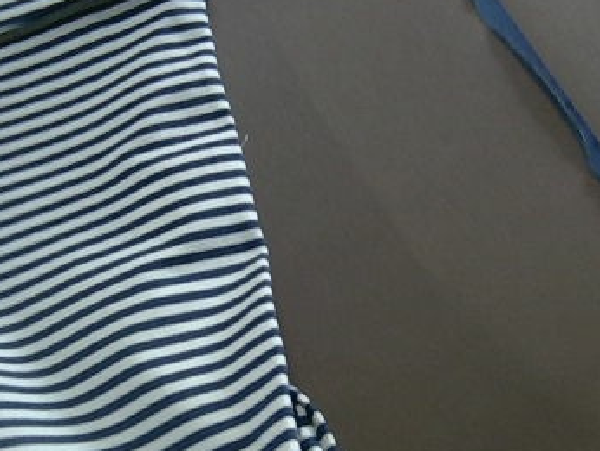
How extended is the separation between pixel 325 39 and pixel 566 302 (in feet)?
0.42

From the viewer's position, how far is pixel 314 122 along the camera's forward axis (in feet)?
0.96

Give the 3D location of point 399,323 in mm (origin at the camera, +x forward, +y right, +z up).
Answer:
(272, 34, -33)

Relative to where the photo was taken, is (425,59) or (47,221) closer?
(47,221)

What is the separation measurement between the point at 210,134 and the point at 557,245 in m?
0.13

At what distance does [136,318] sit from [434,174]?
11.6cm

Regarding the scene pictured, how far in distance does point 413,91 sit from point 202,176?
0.09m

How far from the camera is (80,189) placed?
0.28m

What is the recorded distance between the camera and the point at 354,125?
29.3 centimetres

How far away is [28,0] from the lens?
30.1 centimetres

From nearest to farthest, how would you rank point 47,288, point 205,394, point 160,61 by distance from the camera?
point 205,394, point 47,288, point 160,61

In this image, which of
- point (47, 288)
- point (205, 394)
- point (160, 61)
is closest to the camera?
point (205, 394)

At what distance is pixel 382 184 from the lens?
0.29 m

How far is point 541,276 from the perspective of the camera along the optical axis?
0.28 m

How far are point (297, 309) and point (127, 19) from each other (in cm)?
12.4

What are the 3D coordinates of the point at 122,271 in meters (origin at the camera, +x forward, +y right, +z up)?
(0.265, -0.059, -0.015)

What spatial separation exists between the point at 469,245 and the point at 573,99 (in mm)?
69

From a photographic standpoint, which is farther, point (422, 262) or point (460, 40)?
point (460, 40)

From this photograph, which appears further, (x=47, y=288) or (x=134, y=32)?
(x=134, y=32)

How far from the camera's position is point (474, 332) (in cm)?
27.3

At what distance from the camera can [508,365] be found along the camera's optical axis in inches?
10.63

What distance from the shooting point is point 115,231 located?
0.27 m

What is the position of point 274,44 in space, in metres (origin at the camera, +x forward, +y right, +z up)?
(0.301, -0.009, 0.066)
